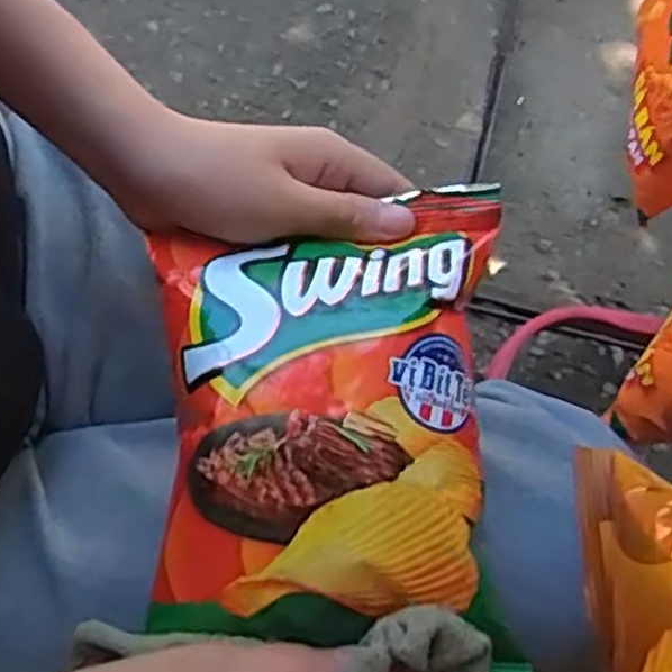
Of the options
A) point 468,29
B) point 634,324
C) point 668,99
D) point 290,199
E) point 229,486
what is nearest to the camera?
point 229,486

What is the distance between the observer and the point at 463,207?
1.110ft

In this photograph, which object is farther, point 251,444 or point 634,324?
point 634,324

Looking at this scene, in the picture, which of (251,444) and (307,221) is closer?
(251,444)

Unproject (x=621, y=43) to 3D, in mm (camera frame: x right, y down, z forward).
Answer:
(359, -368, 1060)

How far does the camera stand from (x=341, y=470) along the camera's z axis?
0.295 m

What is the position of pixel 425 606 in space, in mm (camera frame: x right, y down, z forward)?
(30, 91, 294)

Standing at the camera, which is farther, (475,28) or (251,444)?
(475,28)

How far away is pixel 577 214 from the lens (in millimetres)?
1024

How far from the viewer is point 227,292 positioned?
316mm

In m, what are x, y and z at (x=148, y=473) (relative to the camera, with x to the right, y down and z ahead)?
(-0.076, 0.056, 0.349)

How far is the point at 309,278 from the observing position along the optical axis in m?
0.319

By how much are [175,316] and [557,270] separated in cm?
76.8

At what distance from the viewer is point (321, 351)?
0.986ft

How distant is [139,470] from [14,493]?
0.162 feet

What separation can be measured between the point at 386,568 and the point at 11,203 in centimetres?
22.7

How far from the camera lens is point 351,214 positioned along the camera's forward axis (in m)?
0.330

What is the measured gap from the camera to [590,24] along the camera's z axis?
1.068 metres

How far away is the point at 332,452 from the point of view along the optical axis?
29.5cm

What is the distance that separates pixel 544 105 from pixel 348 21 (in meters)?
0.265

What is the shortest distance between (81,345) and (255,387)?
0.119 meters

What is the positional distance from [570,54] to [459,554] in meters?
0.915

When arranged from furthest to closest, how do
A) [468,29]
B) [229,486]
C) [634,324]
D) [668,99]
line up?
[468,29]
[634,324]
[668,99]
[229,486]
